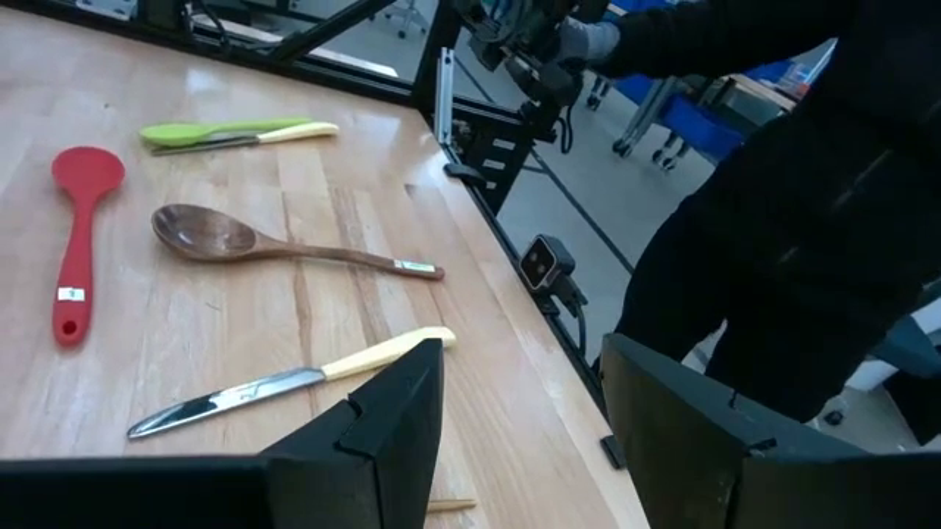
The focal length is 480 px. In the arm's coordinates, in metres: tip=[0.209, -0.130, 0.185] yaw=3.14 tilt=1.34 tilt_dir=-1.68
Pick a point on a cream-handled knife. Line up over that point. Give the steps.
Cream-handled knife: pixel (288, 384)
Where the gripper would land: below the picture
Gap right in the picture ~ -0.058 m
Gap up in the picture ~ 0.126 m
Picture right, in the arm's axes = (cos(yaw), sin(yaw)) = (cos(3.14), sin(3.14)) = (-1.000, 0.002)
Picture up, in the arm's axes = (-sin(yaw), cos(yaw)) = (-0.002, -1.000)
Move = gap right * picture right + gap up * picture up = -0.058 * (-1.000, 0.002) + 0.126 * (-0.002, -1.000) = (0.058, -0.126) m
Target = tip + move = (0.209, -0.130) + (0.058, -0.126) = (0.267, -0.256) m
Distance to move = sqrt(0.058**2 + (-0.126)**2) = 0.139 m
Lined up already (within 0.02 m)? 0.139 >= 0.02, so no
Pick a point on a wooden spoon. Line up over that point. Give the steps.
Wooden spoon: pixel (272, 246)
Where the gripper would land: below the picture
Gap right in the picture ~ -0.110 m
Gap up in the picture ~ 0.245 m
Picture right, in the arm's axes = (cos(yaw), sin(yaw)) = (cos(3.14), sin(3.14)) = (-1.000, 0.002)
Picture up, in the arm's axes = (-sin(yaw), cos(yaw)) = (-0.002, -1.000)
Move = gap right * picture right + gap up * picture up = -0.110 * (-1.000, 0.002) + 0.245 * (-0.002, -1.000) = (0.110, -0.245) m
Target = tip + move = (0.209, -0.130) + (0.110, -0.245) = (0.319, -0.375) m
Distance to move = sqrt(0.110**2 + (-0.245)**2) = 0.269 m
Lined up already (within 0.02 m)? 0.269 >= 0.02, so no
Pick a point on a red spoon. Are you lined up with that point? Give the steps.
Red spoon: pixel (77, 234)
Where the gripper would land: below the picture
Gap right in the picture ~ -0.222 m
Gap up in the picture ~ 0.194 m
Picture right, in the arm's axes = (cos(yaw), sin(yaw)) = (cos(3.14), sin(3.14)) = (-1.000, 0.002)
Picture up, in the arm's axes = (-sin(yaw), cos(yaw)) = (-0.002, -1.000)
Move = gap right * picture right + gap up * picture up = -0.222 * (-1.000, 0.002) + 0.194 * (-0.002, -1.000) = (0.222, -0.194) m
Target = tip + move = (0.209, -0.130) + (0.222, -0.194) = (0.431, -0.324) m
Distance to move = sqrt(0.222**2 + (-0.194)**2) = 0.295 m
Lined up (within 0.02 m)? 0.295 >= 0.02, so no
